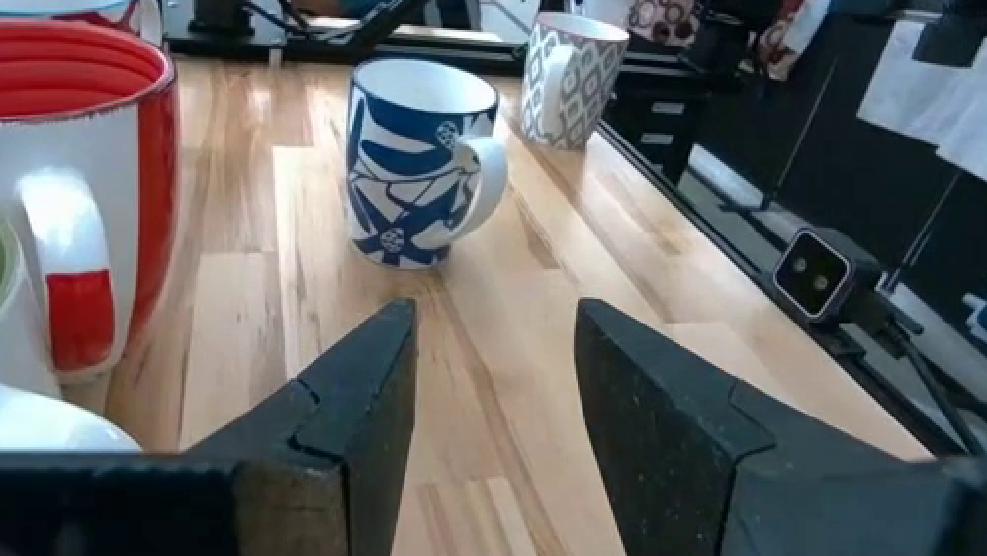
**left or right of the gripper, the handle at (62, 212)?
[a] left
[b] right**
a

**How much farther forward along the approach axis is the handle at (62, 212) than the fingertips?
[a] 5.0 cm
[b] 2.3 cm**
a

